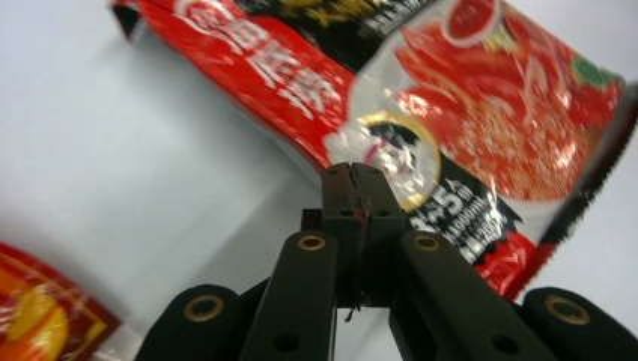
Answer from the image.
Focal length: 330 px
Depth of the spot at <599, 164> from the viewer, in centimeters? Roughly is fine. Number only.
12
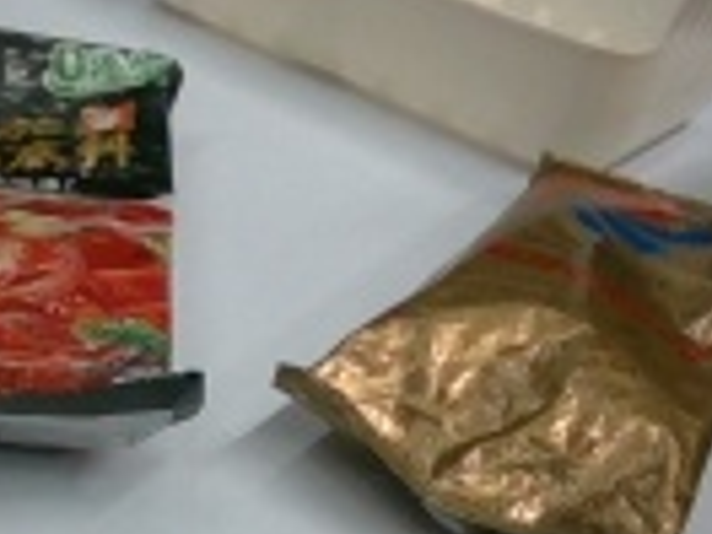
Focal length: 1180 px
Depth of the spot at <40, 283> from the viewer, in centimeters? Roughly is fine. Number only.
25
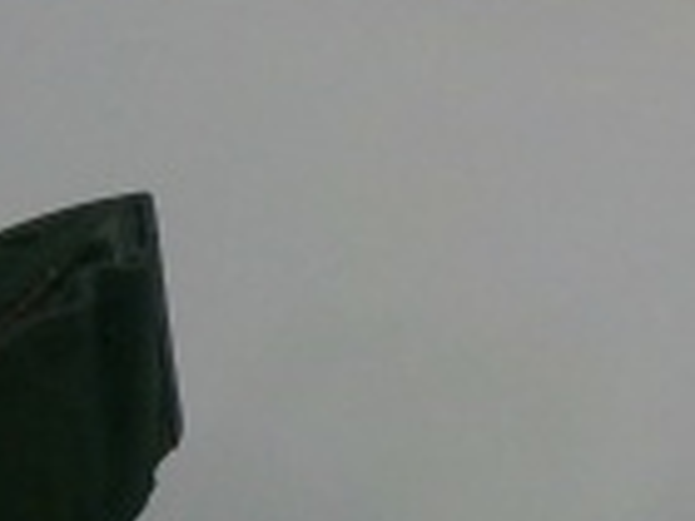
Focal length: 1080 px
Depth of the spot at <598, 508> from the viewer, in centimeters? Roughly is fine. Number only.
20
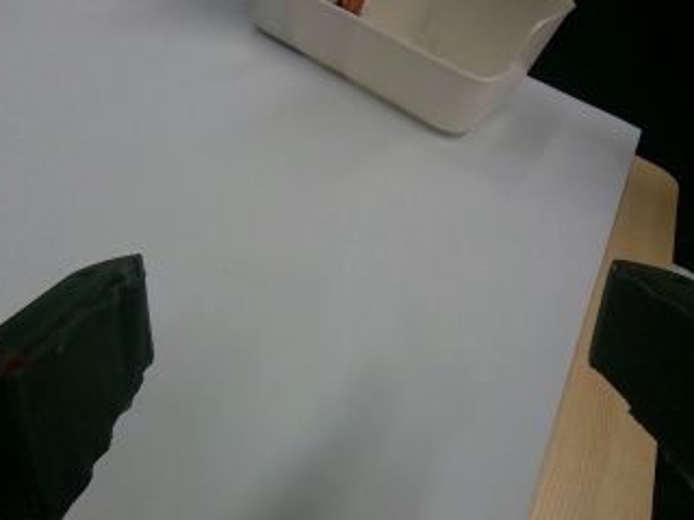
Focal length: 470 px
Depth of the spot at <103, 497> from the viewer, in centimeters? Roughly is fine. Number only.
14
